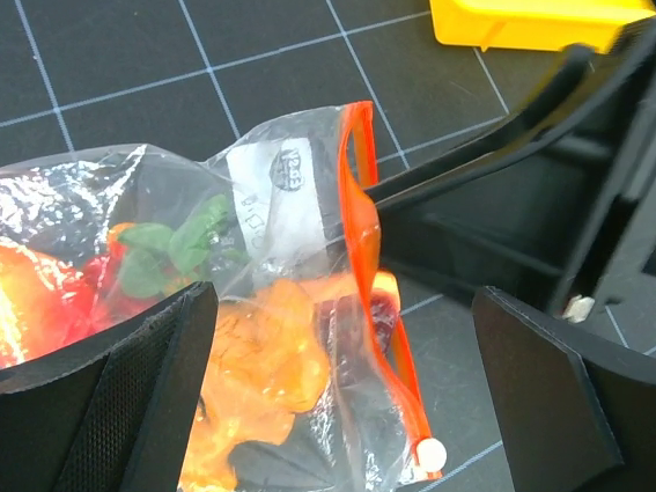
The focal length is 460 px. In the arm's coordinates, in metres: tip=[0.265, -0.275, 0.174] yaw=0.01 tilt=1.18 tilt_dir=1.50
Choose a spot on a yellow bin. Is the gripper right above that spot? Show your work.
Yellow bin: at (537, 6)
Where the gripper would land: (297, 340)
Offset right in the image ≈ 0.155 m
Offset up in the image ≈ 0.232 m
Image right, in the arm's axes = (cos(yaw), sin(yaw)) = (cos(0.01), sin(0.01)) = (1.000, 0.010)
Image up, in the arm's axes = (-sin(yaw), cos(yaw)) = (-0.010, 1.000)
Move = offset right × image right + offset up × image up = 0.155 × (1.000, 0.010) + 0.232 × (-0.010, 1.000) = (0.153, 0.234) m
Goal = tip + move = (0.265, -0.275) + (0.153, 0.234) = (0.418, -0.041) m
Distance to move = √(0.153² + 0.234²) = 0.280 m
Lined up (within 0.02 m)? 0.280 ≥ 0.02, so no
